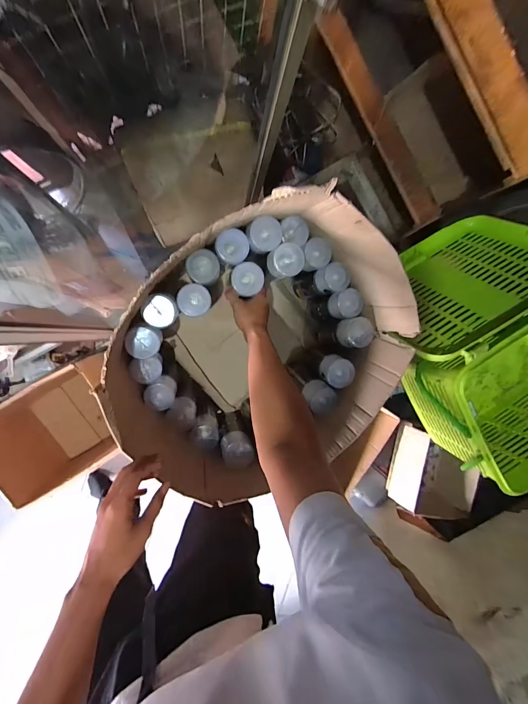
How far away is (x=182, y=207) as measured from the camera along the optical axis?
0.87 metres

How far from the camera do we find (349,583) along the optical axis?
242 mm

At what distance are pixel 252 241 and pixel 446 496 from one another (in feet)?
3.95

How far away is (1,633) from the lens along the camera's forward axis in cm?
142.2

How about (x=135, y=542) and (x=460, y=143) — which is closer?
(x=135, y=542)

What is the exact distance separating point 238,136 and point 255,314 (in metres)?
0.49

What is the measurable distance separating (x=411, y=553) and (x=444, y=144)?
1301 mm

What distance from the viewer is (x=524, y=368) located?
0.85 meters

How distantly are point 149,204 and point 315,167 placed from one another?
2.025 feet

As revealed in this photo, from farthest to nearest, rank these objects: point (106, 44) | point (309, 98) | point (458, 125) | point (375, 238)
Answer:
1. point (309, 98)
2. point (458, 125)
3. point (106, 44)
4. point (375, 238)

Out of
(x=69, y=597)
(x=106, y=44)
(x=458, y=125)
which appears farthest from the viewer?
(x=458, y=125)

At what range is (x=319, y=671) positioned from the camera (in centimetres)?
20.7

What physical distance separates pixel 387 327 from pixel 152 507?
20.56 inches

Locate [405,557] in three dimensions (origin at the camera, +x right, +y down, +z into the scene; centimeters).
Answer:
(49.6, 72.3, 113.3)

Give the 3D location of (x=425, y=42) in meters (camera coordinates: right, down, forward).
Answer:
(0.391, -0.748, 0.780)

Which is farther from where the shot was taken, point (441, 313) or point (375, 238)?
point (441, 313)

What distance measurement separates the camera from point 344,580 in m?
0.24

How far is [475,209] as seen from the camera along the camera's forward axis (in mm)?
727

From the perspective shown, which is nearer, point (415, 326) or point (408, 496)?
point (415, 326)

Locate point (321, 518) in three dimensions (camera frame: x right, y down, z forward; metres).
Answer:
(0.054, 0.156, 0.302)

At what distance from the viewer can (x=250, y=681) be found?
0.769 feet

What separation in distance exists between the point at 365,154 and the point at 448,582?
1.45 m

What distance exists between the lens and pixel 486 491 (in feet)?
3.64
